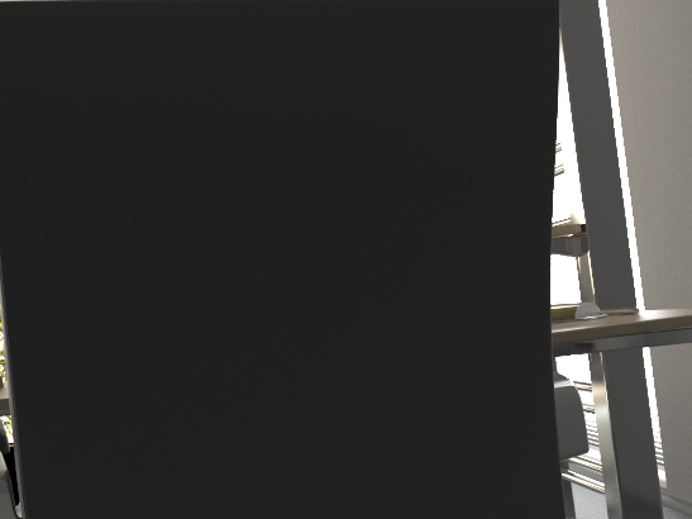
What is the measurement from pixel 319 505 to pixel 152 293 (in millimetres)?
236

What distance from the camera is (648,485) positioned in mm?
1877

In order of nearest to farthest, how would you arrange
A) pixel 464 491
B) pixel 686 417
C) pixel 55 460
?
pixel 55 460 → pixel 464 491 → pixel 686 417

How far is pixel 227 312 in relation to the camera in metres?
0.92

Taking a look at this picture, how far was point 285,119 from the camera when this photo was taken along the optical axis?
0.90 metres

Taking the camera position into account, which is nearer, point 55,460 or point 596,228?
point 55,460

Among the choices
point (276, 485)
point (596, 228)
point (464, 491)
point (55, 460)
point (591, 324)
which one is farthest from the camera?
point (596, 228)

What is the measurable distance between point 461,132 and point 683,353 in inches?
111

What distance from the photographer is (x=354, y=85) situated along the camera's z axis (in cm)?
92

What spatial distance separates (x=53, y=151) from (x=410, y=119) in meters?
0.29

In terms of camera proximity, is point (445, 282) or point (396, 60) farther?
point (445, 282)

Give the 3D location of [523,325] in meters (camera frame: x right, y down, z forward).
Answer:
(0.16, 0.06, 1.03)

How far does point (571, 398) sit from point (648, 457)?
34.3 inches

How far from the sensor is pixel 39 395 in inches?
34.2

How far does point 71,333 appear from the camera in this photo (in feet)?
2.86

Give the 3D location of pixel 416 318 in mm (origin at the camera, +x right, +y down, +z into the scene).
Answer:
(62, 52, 986)

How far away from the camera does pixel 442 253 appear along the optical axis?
984 mm

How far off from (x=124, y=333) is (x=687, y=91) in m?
2.80

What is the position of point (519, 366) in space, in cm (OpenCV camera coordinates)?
(16, 10, 103)

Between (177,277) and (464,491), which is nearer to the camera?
(177,277)

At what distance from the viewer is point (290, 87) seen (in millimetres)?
898

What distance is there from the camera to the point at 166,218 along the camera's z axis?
0.88 meters

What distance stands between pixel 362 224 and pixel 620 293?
105 centimetres
